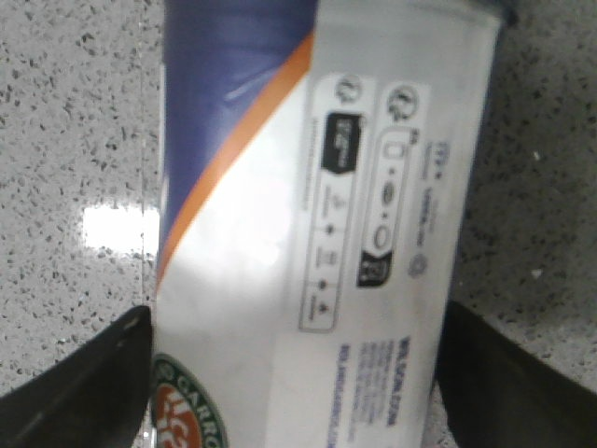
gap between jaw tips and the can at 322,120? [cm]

6.3 centimetres

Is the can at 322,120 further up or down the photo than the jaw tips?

up

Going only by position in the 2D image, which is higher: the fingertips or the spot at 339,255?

the spot at 339,255

